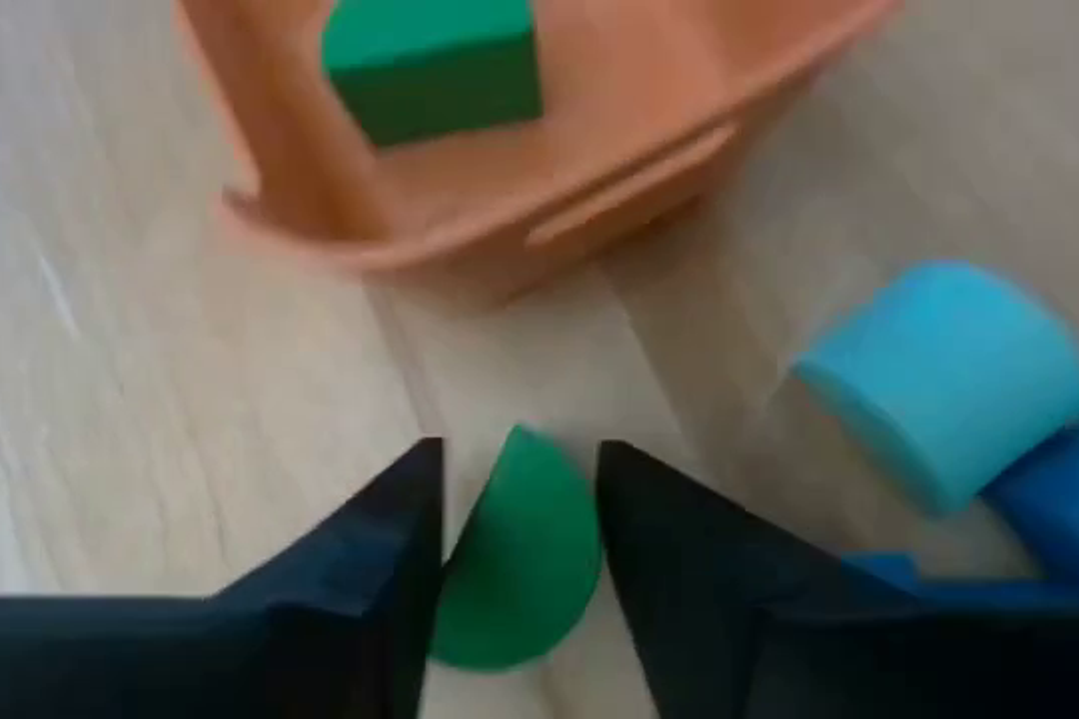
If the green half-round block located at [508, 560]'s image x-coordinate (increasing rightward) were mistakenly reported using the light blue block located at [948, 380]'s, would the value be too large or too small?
too large
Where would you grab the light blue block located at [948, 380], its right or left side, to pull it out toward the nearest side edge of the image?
right
